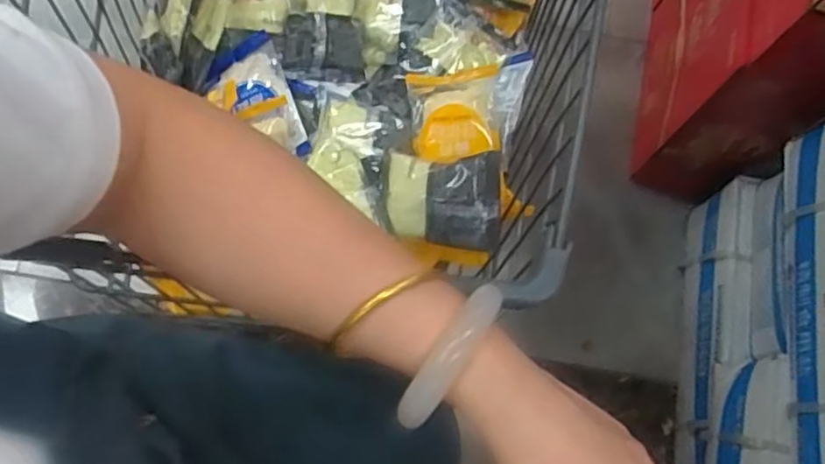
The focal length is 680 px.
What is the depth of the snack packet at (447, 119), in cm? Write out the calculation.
Endpoints: (450, 73), (450, 162)
Actual size ~ 7.2 cm
Size in the image = 162 - 73 = 89 px
Depth = focal length * actual size / size in the image = 680 * 7.2 / 89 = 55.0 cm
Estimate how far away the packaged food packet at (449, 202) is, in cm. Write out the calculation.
Endpoints: (384, 202), (499, 202)
Actual size ~ 8.8 cm
Size in the image = 499 - 384 = 115 px
Depth = focal length * actual size / size in the image = 680 * 8.8 / 115 = 52.0 cm
